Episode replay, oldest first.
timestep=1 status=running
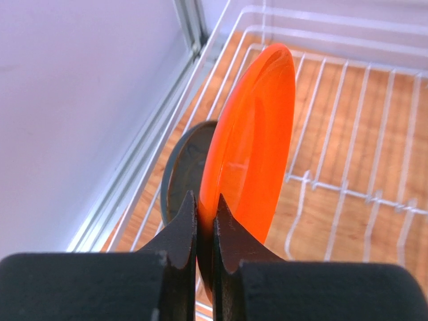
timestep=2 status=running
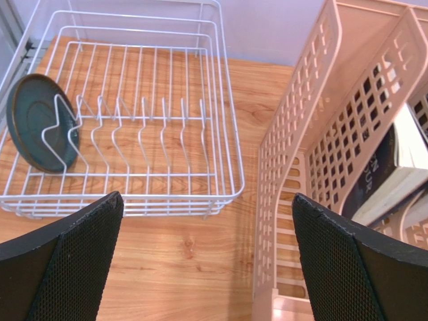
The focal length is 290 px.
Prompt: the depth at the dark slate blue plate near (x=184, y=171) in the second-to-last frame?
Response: 28.6 centimeters

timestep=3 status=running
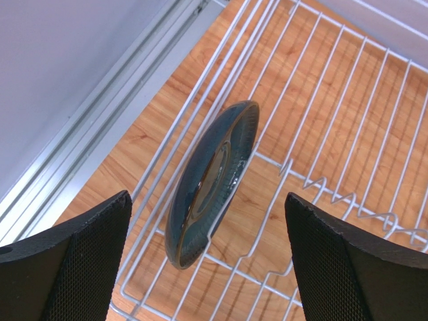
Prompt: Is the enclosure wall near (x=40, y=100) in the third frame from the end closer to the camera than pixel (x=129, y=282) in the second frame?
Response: yes

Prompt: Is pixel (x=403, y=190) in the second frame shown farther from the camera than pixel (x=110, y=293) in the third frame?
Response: yes

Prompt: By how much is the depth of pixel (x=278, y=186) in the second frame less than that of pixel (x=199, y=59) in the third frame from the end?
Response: 13.2 centimeters

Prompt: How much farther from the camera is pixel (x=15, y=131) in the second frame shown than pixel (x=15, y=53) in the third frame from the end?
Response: 7.1 centimeters

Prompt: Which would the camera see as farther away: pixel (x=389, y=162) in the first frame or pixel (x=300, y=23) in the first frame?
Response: pixel (x=300, y=23) in the first frame

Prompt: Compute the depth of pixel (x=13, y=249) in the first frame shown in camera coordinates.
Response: 33.1 centimeters

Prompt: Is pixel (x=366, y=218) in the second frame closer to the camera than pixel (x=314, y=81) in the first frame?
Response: yes

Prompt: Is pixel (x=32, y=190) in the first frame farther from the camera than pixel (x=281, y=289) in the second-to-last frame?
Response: no

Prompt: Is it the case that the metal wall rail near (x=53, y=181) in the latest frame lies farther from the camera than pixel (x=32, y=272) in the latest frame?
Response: yes

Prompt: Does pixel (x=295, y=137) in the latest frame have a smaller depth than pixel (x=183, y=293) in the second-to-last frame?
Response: yes

